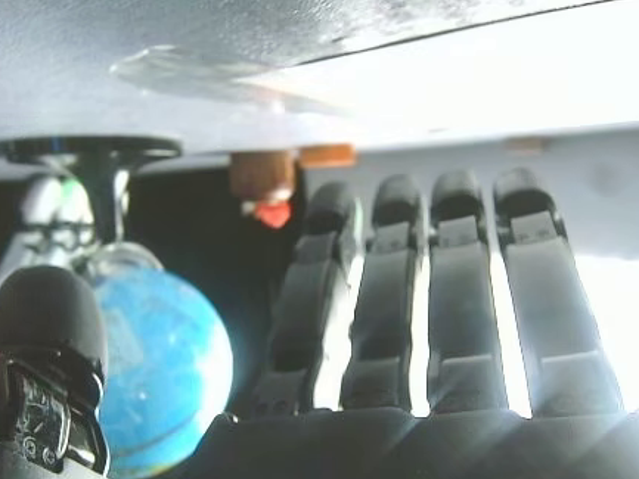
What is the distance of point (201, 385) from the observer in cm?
29.1

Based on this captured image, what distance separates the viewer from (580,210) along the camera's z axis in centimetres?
49.5

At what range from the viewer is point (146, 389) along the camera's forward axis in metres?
0.267

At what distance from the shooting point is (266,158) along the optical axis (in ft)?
1.447

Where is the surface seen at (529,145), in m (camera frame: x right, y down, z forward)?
(0.204, -0.092, 0.459)

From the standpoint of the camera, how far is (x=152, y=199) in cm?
87.2

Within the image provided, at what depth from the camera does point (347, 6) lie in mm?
90

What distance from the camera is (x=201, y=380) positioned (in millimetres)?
291

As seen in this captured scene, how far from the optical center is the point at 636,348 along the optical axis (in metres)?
0.498

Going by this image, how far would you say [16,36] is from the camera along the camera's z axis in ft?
0.306
